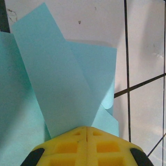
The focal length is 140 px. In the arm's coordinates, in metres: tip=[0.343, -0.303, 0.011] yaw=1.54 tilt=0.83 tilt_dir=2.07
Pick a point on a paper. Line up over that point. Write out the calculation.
Paper: at (59, 87)
Spot straight below the gripper: (82, 132)
Error right in the picture ≈ -0.021 m
Error up in the picture ≈ 0.033 m
Picture right, in the arm's axes = (cos(yaw), sin(yaw)) = (cos(1.54), sin(1.54)) = (0.031, 1.000)
Picture up, in the arm's axes = (-sin(yaw), cos(yaw)) = (-1.000, 0.031)
Move = error right × picture right + error up × picture up = -0.021 × (0.031, 1.000) + 0.033 × (-1.000, 0.031) = (-0.034, -0.020) m
New position = tip + move = (0.343, -0.303) + (-0.034, -0.020) = (0.309, -0.323) m
Distance to move = √((-0.034)² + (-0.020)²) = 0.039 m
Already lined up (within 0.02 m)? 0.039 ≥ 0.02, so no
